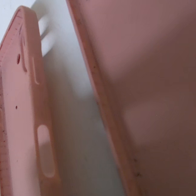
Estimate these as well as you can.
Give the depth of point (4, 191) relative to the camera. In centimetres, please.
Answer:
about 12.5 cm
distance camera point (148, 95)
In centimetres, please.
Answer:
about 9.7 cm
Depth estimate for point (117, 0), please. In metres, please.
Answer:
about 0.109 m
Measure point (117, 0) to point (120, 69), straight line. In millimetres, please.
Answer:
about 34 mm
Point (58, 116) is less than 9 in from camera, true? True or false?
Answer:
true
